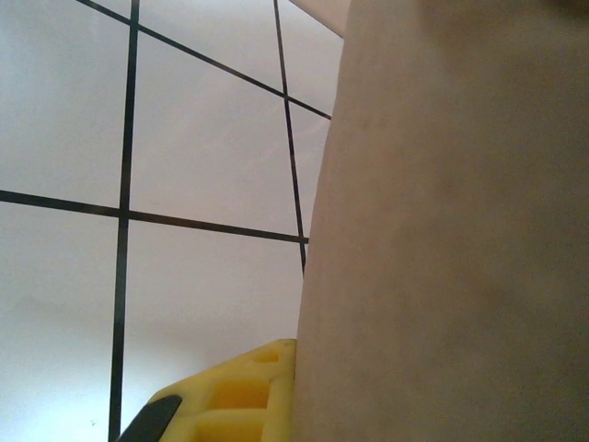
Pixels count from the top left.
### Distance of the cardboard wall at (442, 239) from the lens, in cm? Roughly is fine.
roughly 4 cm

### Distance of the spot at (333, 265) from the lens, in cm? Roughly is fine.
roughly 6 cm

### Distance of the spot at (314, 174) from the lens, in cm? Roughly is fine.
roughly 24 cm

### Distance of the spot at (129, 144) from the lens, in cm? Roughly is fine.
roughly 16 cm

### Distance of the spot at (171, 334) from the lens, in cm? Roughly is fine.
roughly 15 cm

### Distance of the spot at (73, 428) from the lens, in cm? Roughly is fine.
roughly 12 cm

